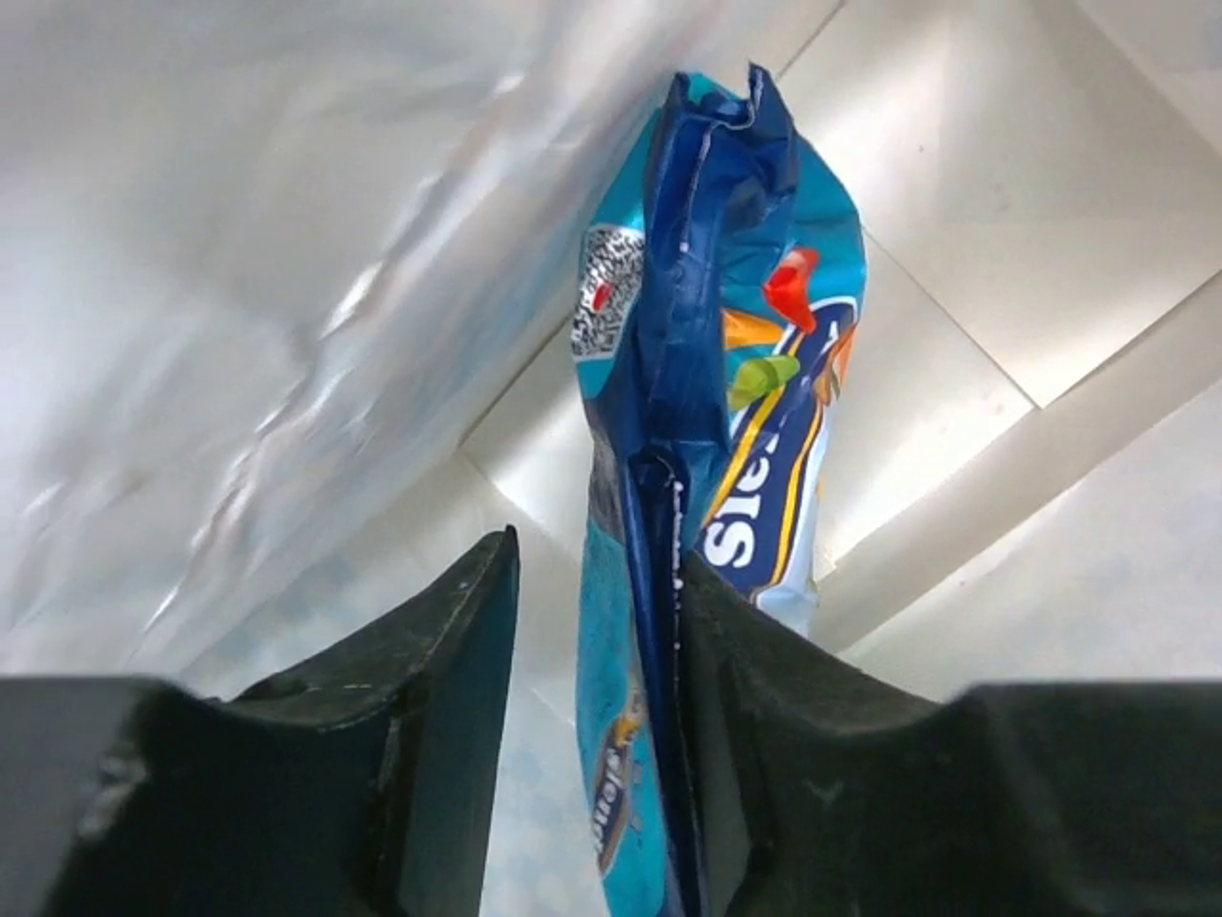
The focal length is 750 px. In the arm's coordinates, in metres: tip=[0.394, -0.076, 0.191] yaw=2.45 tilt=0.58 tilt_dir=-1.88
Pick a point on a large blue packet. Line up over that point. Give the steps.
Large blue packet: pixel (753, 367)
Where the gripper would land: (692, 377)
Error right in the picture ≈ 0.028 m
Error up in the picture ≈ 0.035 m
Picture right, in the arm's axes = (cos(yaw), sin(yaw)) = (cos(2.45), sin(2.45)) = (-0.770, 0.638)
Picture up, in the arm's axes = (-sin(yaw), cos(yaw)) = (-0.638, -0.770)
Move = error right × picture right + error up × picture up = 0.028 × (-0.770, 0.638) + 0.035 × (-0.638, -0.770) = (-0.044, -0.009) m
Goal = tip + move = (0.394, -0.076) + (-0.044, -0.009) = (0.350, -0.085) m
Distance to move = √((-0.044)² + (-0.009)²) = 0.045 m
Lined up already (within 0.02 m)? 0.045 ≥ 0.02, so no
